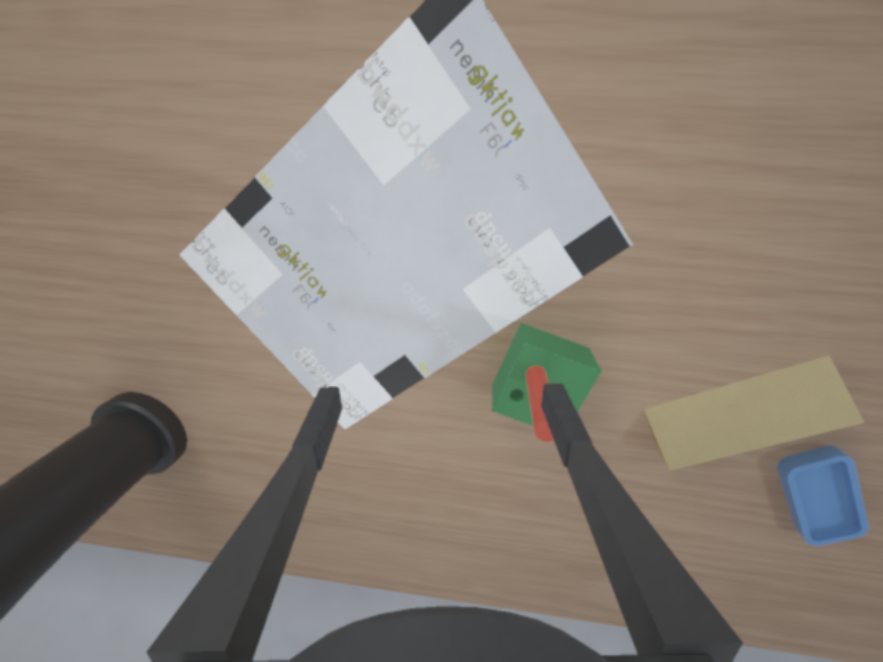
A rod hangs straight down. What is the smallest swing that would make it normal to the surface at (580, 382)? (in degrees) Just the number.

0

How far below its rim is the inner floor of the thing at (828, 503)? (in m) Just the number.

0.008

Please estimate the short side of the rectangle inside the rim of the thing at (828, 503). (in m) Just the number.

0.037

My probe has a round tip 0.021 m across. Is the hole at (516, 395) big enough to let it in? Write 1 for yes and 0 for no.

0

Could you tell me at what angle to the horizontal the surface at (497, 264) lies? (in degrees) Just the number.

0

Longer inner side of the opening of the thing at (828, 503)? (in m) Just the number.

0.083

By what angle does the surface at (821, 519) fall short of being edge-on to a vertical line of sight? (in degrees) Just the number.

90

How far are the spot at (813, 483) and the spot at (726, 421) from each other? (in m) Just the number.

0.107

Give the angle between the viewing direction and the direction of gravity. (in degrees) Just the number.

23

